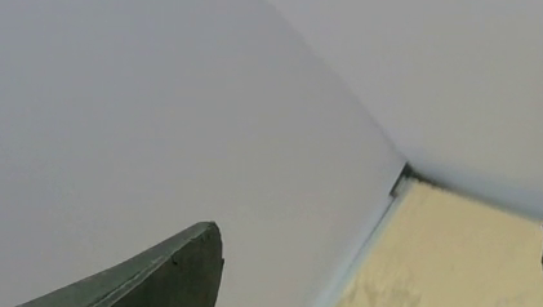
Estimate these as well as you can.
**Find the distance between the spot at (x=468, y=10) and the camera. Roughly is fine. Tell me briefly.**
Roughly 438 mm from the viewpoint.

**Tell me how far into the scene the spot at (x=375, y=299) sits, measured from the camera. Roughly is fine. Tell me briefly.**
Close to 757 mm.

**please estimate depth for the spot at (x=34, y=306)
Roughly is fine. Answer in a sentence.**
I'd estimate 98 mm.

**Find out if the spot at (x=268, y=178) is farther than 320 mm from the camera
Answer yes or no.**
Yes

